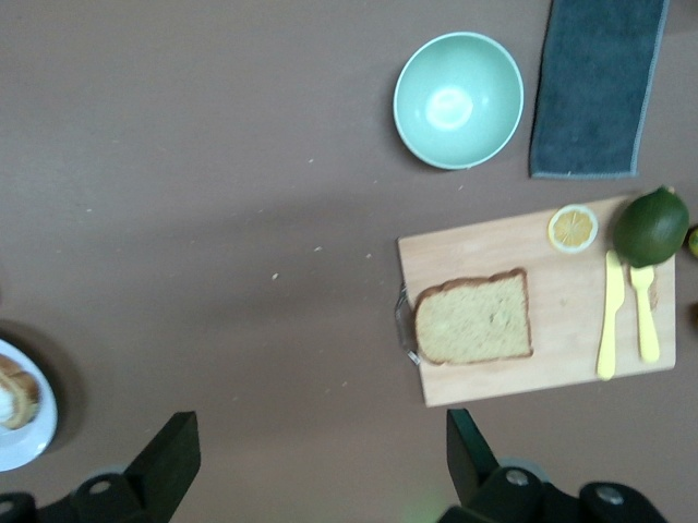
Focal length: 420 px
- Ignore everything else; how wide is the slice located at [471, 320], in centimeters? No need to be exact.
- about 14 cm
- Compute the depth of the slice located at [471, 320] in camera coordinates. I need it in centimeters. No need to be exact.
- about 52 cm
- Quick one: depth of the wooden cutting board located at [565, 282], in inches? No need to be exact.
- about 21 in
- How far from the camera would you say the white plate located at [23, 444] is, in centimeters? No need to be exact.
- about 59 cm
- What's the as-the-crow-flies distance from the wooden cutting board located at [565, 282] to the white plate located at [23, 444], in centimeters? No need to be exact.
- about 77 cm
